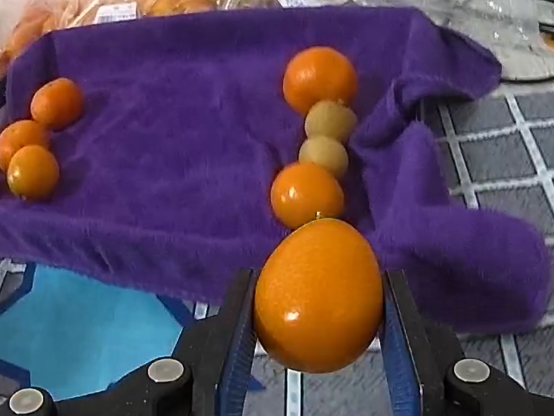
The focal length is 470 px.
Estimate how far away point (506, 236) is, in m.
0.165
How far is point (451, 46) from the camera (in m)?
0.294
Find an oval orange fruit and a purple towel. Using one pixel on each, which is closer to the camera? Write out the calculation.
Oval orange fruit: at (307, 193), depth ≈ 20.0 cm
Purple towel: at (177, 149), depth ≈ 26.8 cm
Comparison: 20.0 < 26.8
Closer to the camera: oval orange fruit
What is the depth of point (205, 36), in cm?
33.5
